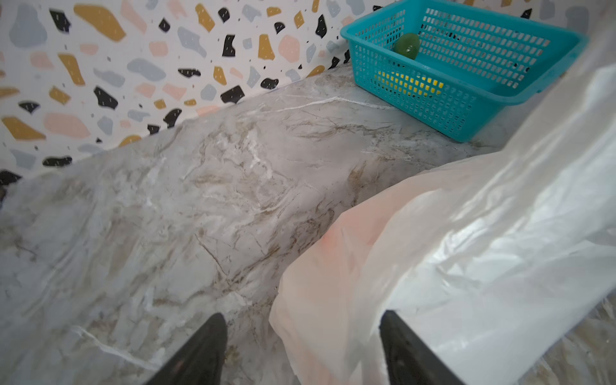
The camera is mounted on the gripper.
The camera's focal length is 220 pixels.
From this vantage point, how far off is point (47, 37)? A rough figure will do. 35 cm, roughly.
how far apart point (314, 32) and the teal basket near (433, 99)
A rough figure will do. Looks like 34 cm.
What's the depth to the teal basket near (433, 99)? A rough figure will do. Maybe 37 cm.
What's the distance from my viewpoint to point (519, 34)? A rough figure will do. 41 cm from the camera.
